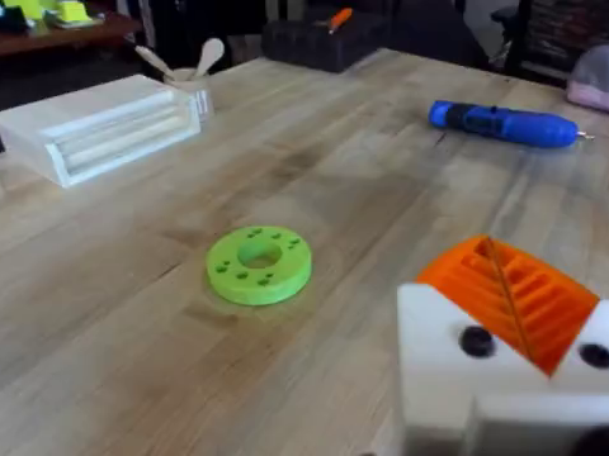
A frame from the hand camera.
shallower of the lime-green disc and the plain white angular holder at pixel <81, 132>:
the lime-green disc
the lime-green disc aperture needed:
3.4 inches
